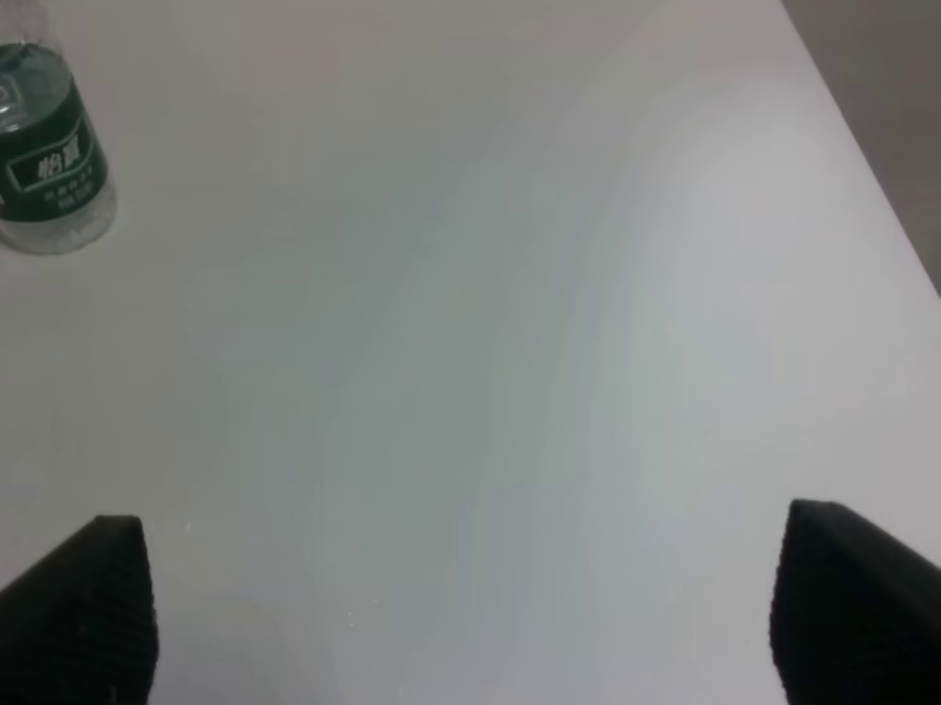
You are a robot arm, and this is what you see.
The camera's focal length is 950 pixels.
Q: Is the bottle located at (27,158) positioned less than 50 cm from the arm's fingertips?
[1] Yes [2] No
A: [1]
